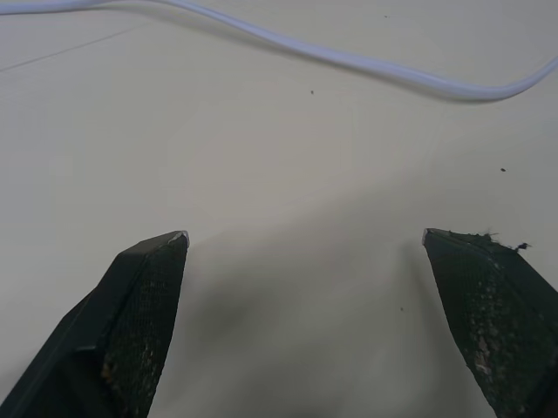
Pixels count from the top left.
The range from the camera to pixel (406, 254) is 112 millimeters.
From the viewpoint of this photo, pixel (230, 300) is 104 millimeters away.
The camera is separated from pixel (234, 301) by 104 millimeters.
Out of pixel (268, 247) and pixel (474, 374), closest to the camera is pixel (474, 374).
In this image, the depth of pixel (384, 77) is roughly 161 millimeters.
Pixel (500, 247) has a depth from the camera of 75 millimeters.
